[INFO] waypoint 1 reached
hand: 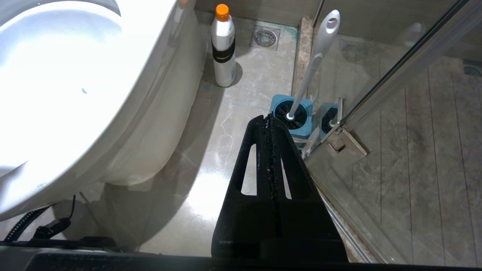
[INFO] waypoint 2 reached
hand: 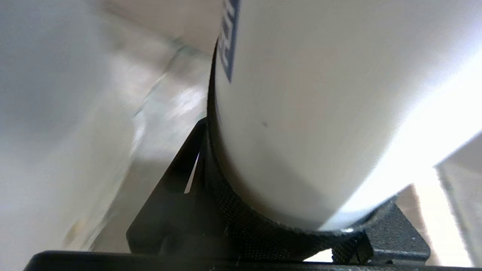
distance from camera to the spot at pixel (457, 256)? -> 8.1 inches
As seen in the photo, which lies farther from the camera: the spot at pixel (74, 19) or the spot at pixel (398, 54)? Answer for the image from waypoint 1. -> the spot at pixel (74, 19)
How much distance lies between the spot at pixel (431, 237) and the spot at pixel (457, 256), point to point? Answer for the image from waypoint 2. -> 0.8 inches
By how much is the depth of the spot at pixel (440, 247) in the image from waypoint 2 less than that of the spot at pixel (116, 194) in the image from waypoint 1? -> 17.9 inches
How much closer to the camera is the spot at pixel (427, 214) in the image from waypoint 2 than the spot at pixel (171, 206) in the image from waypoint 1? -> 16.7 inches
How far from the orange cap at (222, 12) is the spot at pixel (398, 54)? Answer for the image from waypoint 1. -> 16.7 inches
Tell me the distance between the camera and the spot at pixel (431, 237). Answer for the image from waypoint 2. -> 8.6 inches
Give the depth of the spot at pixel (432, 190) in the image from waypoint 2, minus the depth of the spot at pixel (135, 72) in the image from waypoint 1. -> -4.2 inches
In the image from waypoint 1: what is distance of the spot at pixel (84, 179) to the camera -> 14.5 inches
